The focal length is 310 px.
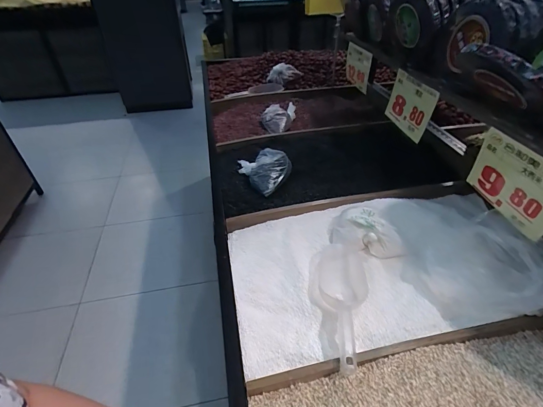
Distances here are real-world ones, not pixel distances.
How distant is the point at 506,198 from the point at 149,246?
201.3 cm

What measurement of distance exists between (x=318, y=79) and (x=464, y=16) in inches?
38.66

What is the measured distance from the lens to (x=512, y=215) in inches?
25.30

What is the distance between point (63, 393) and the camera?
37.4cm

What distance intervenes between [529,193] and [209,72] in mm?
1874

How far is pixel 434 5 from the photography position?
78.1 cm

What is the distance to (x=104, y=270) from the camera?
1924 mm

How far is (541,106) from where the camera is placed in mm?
560

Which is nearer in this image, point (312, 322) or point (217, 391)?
point (312, 322)

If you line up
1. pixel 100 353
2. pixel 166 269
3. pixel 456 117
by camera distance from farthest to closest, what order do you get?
pixel 166 269 > pixel 100 353 > pixel 456 117

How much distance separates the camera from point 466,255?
2.133 ft

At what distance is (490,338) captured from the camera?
0.567 meters

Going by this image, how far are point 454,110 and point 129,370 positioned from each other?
6.367 ft

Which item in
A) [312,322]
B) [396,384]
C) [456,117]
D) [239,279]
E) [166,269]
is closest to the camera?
[396,384]

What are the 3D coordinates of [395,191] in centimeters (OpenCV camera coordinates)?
(35.5, -3.4, 87.6)

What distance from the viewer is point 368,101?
4.753 ft

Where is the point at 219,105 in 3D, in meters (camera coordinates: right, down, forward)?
(-0.260, -0.487, 1.523)

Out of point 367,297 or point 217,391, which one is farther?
point 217,391

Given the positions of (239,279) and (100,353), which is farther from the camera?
(100,353)

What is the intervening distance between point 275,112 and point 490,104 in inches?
32.49

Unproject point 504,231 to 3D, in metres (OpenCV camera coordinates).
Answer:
(0.465, 0.056, 0.610)

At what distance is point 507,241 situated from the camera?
0.606 meters

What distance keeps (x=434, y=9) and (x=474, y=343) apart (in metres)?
0.784
